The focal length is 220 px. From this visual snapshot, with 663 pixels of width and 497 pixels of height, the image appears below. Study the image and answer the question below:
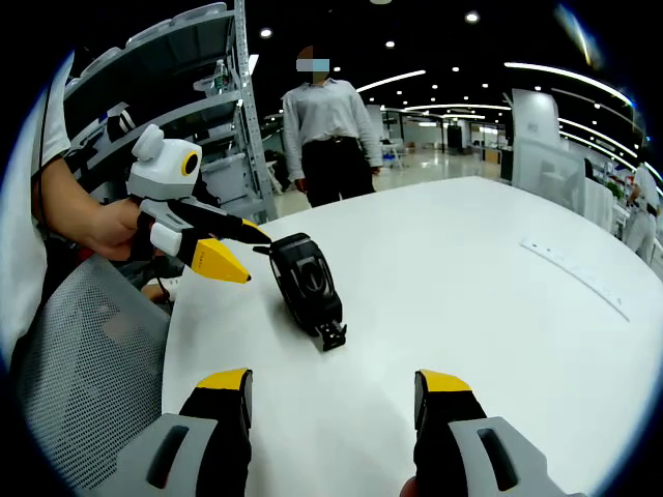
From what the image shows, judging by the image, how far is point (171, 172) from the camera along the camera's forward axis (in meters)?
0.152

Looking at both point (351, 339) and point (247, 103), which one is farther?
point (247, 103)

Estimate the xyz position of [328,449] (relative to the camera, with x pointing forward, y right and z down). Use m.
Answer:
(0.119, -0.005, 0.141)

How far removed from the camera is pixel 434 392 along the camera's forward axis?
0.073 meters

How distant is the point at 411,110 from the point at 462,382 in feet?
22.083

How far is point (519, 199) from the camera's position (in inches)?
19.71

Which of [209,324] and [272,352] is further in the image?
[209,324]

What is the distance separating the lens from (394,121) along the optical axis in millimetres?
4947

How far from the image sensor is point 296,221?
0.565m

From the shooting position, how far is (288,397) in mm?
166

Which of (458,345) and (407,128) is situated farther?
(407,128)

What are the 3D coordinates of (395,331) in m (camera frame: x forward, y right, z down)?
(0.212, 0.062, 0.073)

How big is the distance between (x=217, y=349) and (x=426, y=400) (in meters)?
0.241

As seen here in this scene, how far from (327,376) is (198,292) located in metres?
0.293

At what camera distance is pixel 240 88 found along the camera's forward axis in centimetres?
72.0

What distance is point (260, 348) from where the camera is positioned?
0.221m

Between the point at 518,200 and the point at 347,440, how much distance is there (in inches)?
29.66

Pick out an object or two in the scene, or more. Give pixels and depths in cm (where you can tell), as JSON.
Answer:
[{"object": "tape measure", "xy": [308, 281], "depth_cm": 20.8}, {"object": "mesh chair", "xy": [94, 374]}]
